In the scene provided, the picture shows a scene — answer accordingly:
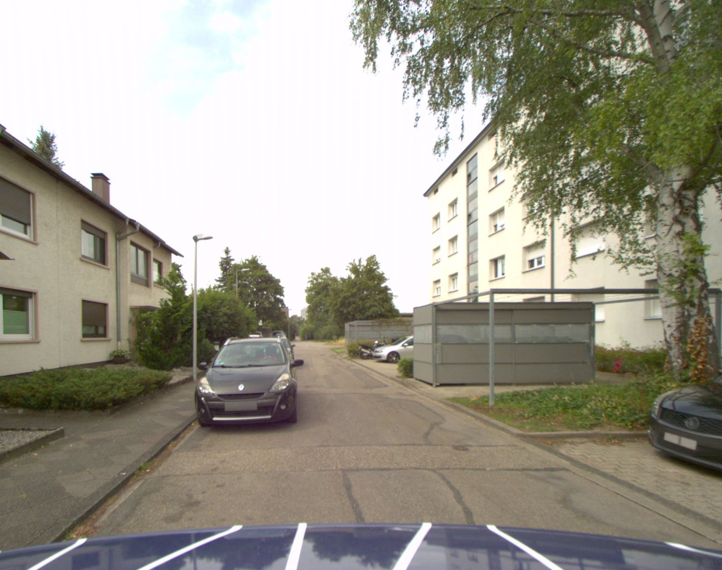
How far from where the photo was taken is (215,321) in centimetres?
2293

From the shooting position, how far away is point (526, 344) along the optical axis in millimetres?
10747

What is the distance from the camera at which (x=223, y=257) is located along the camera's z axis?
47120 millimetres

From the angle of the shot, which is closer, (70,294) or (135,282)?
(70,294)

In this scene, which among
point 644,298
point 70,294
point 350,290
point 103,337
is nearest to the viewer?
point 644,298

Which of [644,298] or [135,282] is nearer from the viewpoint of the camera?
[644,298]

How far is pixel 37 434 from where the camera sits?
4.80 metres

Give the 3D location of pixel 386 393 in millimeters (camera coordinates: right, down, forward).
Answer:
(680, 3091, 10295)

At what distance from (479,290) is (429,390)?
16.3 m

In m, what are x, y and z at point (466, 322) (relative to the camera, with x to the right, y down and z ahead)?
(2.78, 1.09, 10.56)

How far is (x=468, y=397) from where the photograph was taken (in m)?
9.26

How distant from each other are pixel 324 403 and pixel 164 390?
13.0 feet

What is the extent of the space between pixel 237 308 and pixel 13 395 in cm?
1965

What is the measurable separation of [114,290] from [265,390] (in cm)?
1180

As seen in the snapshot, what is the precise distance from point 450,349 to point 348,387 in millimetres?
3177

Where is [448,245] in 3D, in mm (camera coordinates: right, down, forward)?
(6554, -2884, 31010)

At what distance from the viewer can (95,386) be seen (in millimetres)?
6165

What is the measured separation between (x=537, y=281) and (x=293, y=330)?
1521 inches

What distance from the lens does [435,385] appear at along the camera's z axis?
1007cm

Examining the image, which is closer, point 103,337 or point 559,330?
point 559,330

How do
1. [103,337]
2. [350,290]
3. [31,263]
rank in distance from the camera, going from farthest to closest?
[350,290], [103,337], [31,263]

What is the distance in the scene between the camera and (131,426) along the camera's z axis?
5.68 m

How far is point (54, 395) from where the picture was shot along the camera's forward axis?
5.31 meters
